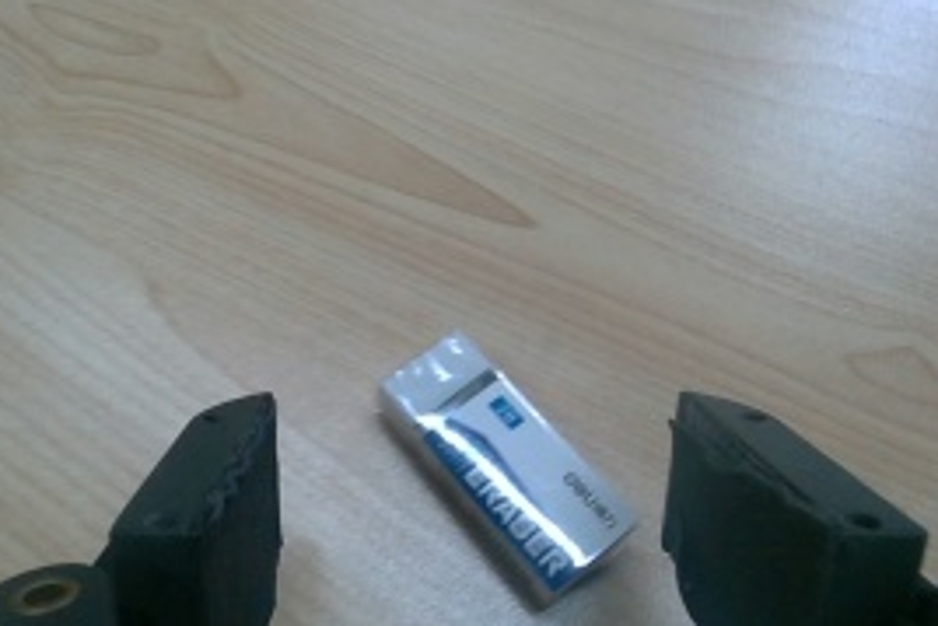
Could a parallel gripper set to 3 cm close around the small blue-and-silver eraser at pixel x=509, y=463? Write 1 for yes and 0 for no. 1
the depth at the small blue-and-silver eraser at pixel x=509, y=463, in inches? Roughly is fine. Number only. 5
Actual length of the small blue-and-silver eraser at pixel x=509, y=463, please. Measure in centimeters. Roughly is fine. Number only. 4
